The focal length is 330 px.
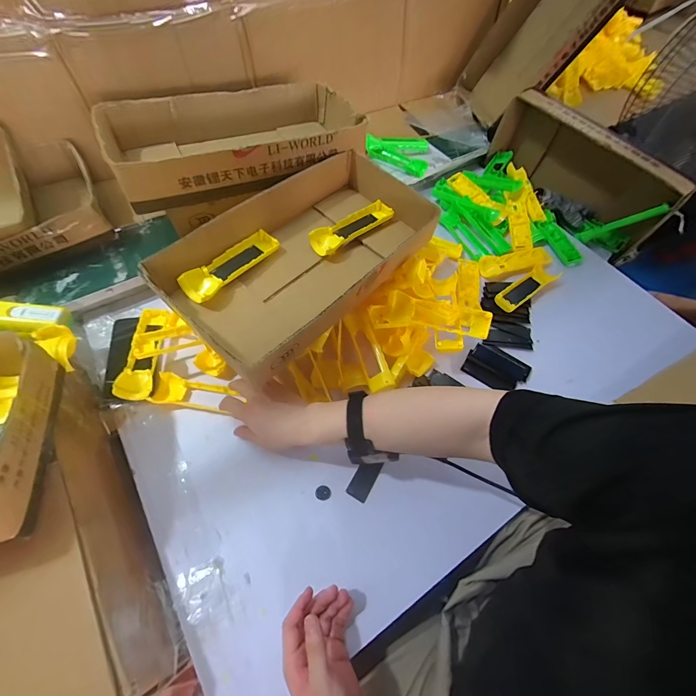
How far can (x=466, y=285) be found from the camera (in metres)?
0.675

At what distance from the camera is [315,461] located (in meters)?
0.507

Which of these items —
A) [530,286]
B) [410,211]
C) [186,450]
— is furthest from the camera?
[530,286]

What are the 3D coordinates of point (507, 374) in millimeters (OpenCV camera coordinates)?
(279, 47, 586)

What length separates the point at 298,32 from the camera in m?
0.703

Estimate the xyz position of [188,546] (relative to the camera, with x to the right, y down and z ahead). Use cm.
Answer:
(-20.9, 26.2, 44.0)

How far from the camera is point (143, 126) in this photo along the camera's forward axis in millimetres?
592

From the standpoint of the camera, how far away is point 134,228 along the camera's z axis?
2.137ft

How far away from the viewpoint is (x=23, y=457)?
0.343 metres

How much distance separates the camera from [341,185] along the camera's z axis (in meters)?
0.634

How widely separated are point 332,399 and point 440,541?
0.819ft

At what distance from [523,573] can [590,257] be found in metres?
0.679

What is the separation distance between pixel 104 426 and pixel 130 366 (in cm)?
9.6

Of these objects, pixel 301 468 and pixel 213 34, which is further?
pixel 213 34

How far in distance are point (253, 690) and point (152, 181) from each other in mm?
670

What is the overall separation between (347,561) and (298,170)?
613mm

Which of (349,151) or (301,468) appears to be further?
(349,151)

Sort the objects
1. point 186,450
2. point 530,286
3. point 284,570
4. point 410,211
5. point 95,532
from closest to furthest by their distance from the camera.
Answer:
point 95,532
point 284,570
point 186,450
point 410,211
point 530,286

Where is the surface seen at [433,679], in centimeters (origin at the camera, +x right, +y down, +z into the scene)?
(10.4, 40.6, 40.9)

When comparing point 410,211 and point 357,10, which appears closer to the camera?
point 410,211

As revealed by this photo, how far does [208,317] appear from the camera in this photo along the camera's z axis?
474 millimetres

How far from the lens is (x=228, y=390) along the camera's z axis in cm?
53.7

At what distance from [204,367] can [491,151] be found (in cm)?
89.5
